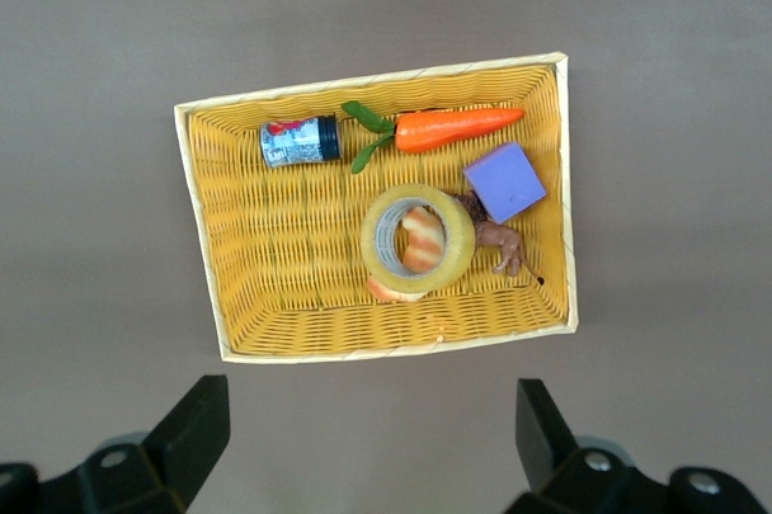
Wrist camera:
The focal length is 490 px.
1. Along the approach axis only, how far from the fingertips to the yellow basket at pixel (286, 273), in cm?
40.9
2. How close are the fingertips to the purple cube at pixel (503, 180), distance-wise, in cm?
36.2
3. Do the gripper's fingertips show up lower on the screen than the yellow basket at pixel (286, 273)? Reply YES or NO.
YES
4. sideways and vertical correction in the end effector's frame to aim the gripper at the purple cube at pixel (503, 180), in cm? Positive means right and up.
[10.9, 5.2]
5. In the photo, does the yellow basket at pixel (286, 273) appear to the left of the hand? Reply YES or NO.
YES
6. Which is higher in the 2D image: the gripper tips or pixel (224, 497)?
the gripper tips
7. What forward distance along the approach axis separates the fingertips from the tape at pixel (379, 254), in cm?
34.3
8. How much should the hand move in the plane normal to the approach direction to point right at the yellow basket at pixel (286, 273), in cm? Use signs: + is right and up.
[-12.9, -6.0]
